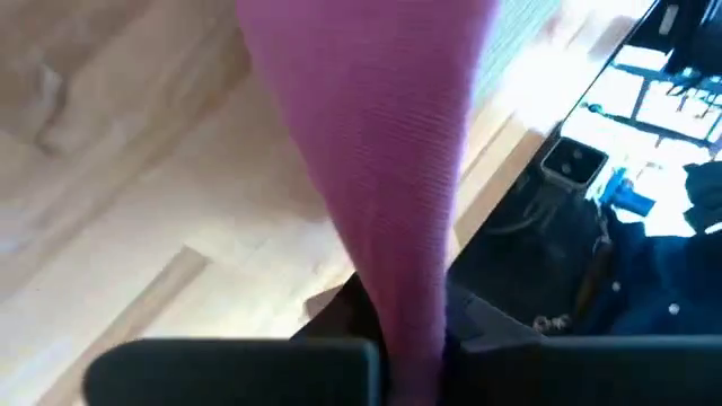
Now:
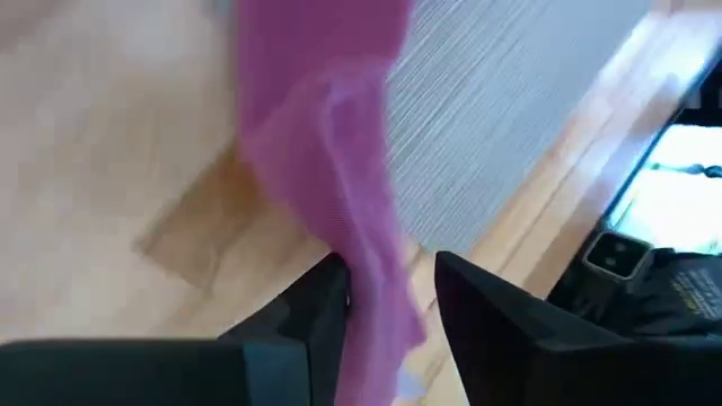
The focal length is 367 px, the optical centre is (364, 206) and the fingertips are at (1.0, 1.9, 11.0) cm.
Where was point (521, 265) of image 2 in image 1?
[483, 172]
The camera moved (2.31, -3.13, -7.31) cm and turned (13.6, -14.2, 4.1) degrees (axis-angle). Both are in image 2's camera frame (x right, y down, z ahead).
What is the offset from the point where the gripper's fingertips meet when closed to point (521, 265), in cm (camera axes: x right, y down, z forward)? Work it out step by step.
Same point in image 1: (483, 172)
Lens distortion: small
Corrected for the turn = (483, 172) rotated by (-13.6, 14.2, -4.1) degrees = (596, 248)
Disparity in x = 596 - 521 = 75 px
Pixels from centre = 596 - 364 = 232 px
Depth = (focal length * move right - pixels from centre * move ahead) / disparity = (367 * 2.31 - 232 * (-7.31)) / 75 = (847.77 - (-1695.92)) / 75 = 2543.69 / 75 = 33.9 cm
Right of the camera ≈ 14.7 cm
Down from the camera ≈ 5.5 cm
From the fingertips = (right, down, depth) - fingertips = (14.7, 5.5, 33.9) - (1.0, 1.9, 11.0) = (13.7, 3.6, 22.9) cm
Between the fingers? no
